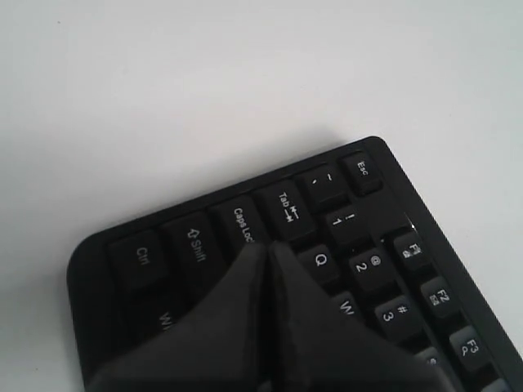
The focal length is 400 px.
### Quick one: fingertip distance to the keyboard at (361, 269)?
48 millimeters

